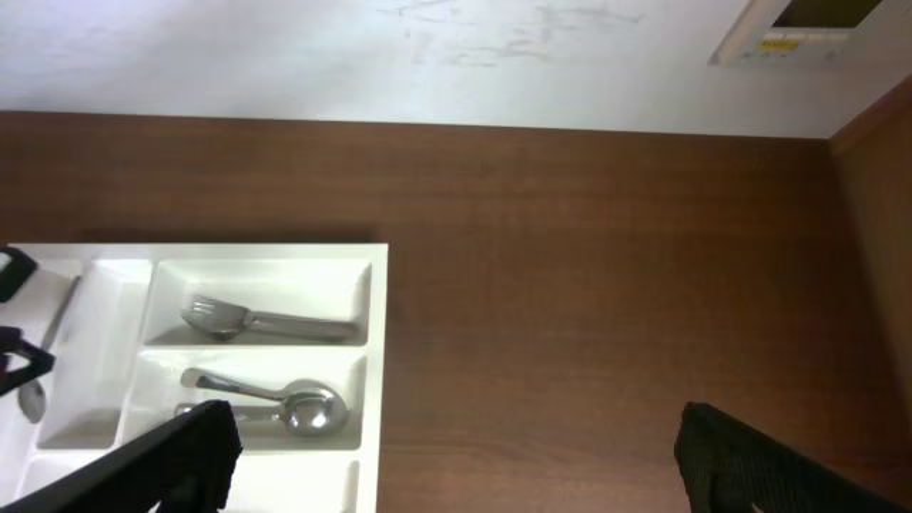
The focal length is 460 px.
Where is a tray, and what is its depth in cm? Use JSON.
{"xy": [124, 348], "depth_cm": 53.0}
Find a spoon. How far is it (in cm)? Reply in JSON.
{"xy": [311, 411], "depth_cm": 49.8}
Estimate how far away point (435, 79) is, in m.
0.565
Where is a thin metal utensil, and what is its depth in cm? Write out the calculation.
Pixel: (223, 319)
Opposite edges: (181, 312), (341, 341)
Span in the image = √((341 - 181)² + (341 - 312)²) = 163 px
True span ≈ 18.9 cm
Distance from the camera = focal length · true span / span in the image = 460 · 18.9 / 163 = 53.3 cm
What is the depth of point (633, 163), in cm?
62.6
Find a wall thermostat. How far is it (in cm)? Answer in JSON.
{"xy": [787, 30], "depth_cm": 46.4}
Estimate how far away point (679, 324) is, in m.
0.546
